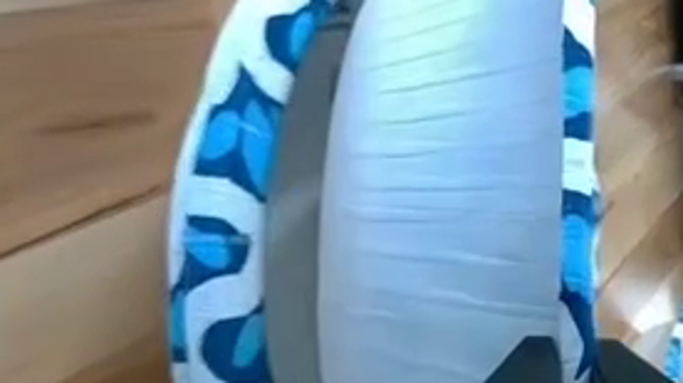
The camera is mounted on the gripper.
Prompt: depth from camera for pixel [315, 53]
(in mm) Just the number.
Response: 138

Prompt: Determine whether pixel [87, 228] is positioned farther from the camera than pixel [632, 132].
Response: No

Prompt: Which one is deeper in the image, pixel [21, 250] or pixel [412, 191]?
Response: pixel [21, 250]

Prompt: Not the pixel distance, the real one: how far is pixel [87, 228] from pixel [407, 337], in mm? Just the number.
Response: 90

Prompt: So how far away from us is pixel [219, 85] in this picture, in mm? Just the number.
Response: 130

